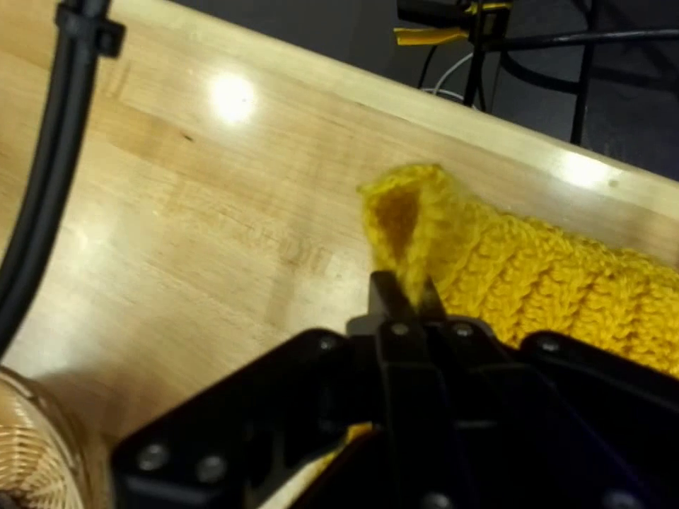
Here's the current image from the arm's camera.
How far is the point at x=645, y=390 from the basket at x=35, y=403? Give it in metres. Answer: 0.199 metres
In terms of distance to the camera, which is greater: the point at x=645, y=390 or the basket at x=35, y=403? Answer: The basket at x=35, y=403
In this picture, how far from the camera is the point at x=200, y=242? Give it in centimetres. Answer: 28.6 centimetres
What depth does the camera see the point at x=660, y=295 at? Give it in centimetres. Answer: 22.2 centimetres
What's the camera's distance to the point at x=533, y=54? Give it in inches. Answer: 19.0 inches
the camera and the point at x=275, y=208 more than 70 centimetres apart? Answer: No
